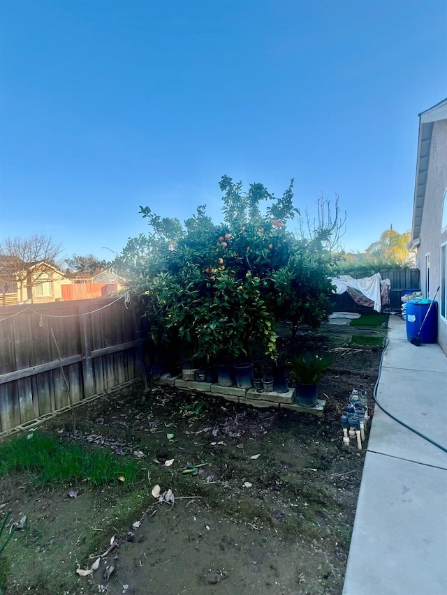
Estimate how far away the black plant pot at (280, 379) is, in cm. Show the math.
Opposite edges: (278, 366), (281, 393)
Real size ≈ 34.7 cm
Size in pixels = √((281 - 278)² + (393 - 366)²) = 27 px
Focal length ≈ 280 px
Depth = focal length · real size / size in pixels = 280 · 34.7 / 27 = 359.9 cm
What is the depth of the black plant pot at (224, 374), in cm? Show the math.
Opposite edges: (224, 364), (225, 387)
Real size ≈ 31.8 cm
Size in pixels = √((225 - 224)² + (387 - 364)²) = 23 px
Depth = focal length · real size / size in pixels = 280 · 31.8 / 23 = 387.1 cm
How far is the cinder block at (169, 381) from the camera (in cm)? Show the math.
Opposite edges: (157, 379), (176, 382)
Real size ≈ 30.7 cm
Size in pixels = √((176 - 157)² + (382 - 379)²) = 19 px
Depth = focal length · real size / size in pixels = 280 · 30.7 / 19 = 452.4 cm
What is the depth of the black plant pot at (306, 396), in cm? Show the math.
Opposite edges: (306, 384), (306, 407)
Real size ≈ 28.1 cm
Size in pixels = 407 - 384 = 23 px
Depth = focal length · real size / size in pixels = 280 · 28.1 / 23 = 342.1 cm
